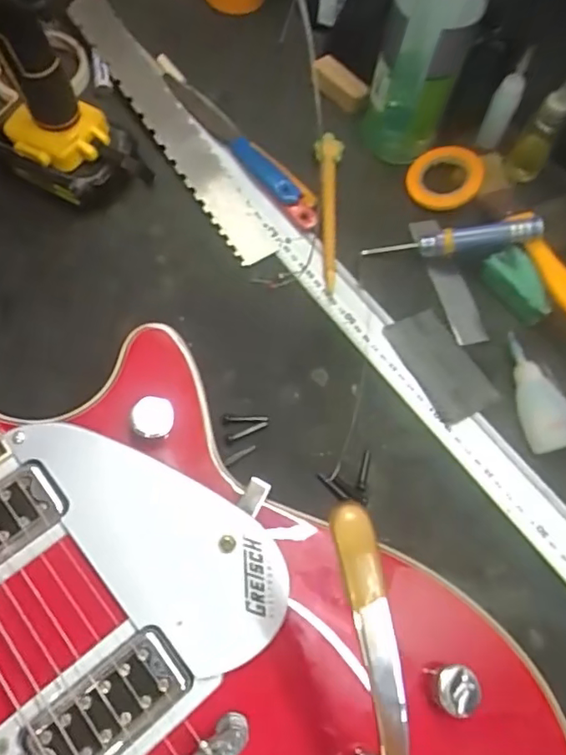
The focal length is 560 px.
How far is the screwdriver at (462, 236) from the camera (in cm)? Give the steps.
Opposite edges: (362, 257), (544, 226)
Real span across the line of sight ≈ 14.5 cm
Apparent span = √((544 - 362)² + (257 - 226)²) = 185 px
Distance from the camera = focal length · real span / apparent span = 560 · 14.5 / 185 = 43.9 cm
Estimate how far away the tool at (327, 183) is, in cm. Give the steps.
Opposite edges: (328, 133), (328, 297)
Real span across the line of sight ≈ 13.5 cm
Apparent span = 297 - 133 = 164 px
Distance from the camera = focal length · real span / apparent span = 560 · 13.5 / 164 = 46.1 cm
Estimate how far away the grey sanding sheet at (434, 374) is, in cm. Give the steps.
Opposite edges: (409, 316), (474, 414)
Real span across the line of sight ≈ 8.7 cm
Apparent span = √((474 - 409)² + (414 - 316)²) = 118 px
Distance from the camera = focal length · real span / apparent span = 560 · 8.7 / 118 = 41.3 cm
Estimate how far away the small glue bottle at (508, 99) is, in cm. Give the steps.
Opposite edges: (533, 46), (481, 150)
Real span across the line of sight ≈ 9.6 cm
Apparent span = √((533 - 481)² + (150 - 46)²) = 116 px
Distance from the camera = focal length · real span / apparent span = 560 · 9.6 / 116 = 46.3 cm
